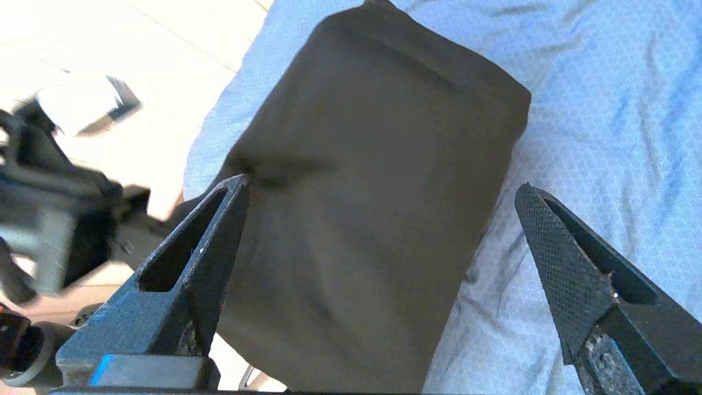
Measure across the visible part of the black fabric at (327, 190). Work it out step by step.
Physical size ≈ 20.7 cm
Endpoints: (231, 152), (475, 249)
Apparent size = √((475 − 231)² + (249 − 152)²) = 263 px
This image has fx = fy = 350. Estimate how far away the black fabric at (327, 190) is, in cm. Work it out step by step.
Distance = focal length × physical size / apparent size = 350 × 20.7 / 263 = 27.5 cm
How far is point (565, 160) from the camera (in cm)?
31.2
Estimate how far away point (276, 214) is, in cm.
27.8
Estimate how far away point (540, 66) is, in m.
0.34
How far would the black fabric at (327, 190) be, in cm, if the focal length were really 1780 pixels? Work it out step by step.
Distance = focal length × physical size / apparent size = 1780 × 20.7 / 263 = 140.1 cm
